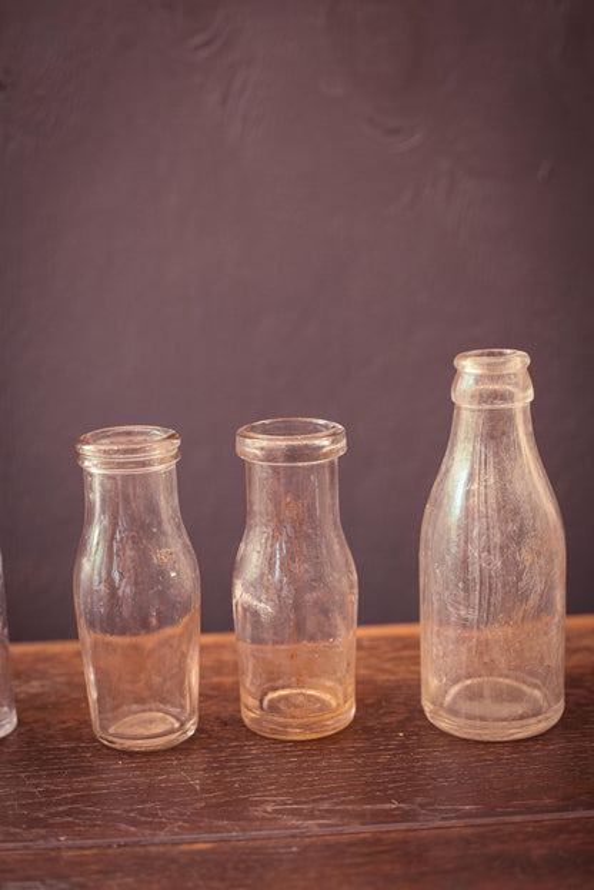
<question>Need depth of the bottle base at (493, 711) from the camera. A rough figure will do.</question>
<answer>About 69 cm from the camera.</answer>
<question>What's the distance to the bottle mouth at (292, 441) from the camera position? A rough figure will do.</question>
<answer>Around 68 cm.</answer>
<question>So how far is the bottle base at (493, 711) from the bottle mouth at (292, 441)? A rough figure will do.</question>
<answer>Approximately 16 cm.</answer>
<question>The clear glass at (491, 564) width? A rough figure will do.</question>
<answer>The clear glass at (491, 564): about 7 cm.</answer>
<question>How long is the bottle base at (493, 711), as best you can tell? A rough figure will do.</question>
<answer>That's around 6 cm.</answer>
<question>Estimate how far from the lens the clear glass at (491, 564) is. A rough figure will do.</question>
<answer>That's 68 cm.</answer>
